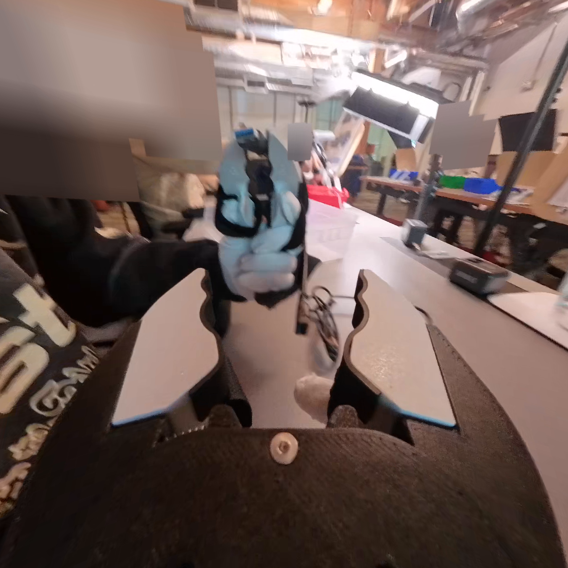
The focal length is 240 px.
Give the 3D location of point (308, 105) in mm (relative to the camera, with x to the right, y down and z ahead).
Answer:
(497, -3675, 4914)

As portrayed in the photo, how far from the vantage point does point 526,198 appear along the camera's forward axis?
1.522 m

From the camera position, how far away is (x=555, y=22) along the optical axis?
11.180ft

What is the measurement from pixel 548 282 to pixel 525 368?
2.823 meters

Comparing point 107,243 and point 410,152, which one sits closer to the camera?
point 107,243

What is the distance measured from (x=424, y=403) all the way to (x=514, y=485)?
0.020 metres

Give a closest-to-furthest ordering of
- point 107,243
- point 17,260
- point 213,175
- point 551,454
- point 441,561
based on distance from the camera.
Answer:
point 441,561 < point 551,454 < point 17,260 < point 107,243 < point 213,175

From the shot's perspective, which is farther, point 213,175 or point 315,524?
point 213,175

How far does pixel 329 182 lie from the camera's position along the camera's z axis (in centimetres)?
121.4

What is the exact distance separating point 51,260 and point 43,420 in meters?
0.189

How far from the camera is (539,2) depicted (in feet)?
9.246

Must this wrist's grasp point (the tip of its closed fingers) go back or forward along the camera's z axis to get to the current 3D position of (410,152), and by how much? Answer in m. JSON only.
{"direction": "forward", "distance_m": 2.353}

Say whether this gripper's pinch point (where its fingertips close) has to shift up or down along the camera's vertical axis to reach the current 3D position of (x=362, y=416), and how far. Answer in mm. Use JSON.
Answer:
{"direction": "down", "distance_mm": 48}

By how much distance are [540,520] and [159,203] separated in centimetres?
104.6

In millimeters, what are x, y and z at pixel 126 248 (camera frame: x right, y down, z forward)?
(-227, -52, 345)

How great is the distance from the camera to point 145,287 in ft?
1.067

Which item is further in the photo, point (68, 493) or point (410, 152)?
point (410, 152)

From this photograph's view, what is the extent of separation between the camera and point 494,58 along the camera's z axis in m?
4.150

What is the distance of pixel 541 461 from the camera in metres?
0.201

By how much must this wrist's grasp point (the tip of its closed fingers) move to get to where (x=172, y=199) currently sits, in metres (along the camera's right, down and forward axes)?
(-0.418, -0.307, 0.746)

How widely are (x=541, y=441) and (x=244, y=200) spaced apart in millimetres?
342

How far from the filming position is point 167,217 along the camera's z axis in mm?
935

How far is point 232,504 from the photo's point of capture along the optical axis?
0.139 feet

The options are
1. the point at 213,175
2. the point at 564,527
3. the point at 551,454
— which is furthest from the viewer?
the point at 213,175

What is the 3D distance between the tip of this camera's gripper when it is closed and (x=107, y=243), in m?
0.321

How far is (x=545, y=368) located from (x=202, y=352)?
1.373ft

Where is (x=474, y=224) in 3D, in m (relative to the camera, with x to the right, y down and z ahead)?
(1.815, -0.562, 2.269)
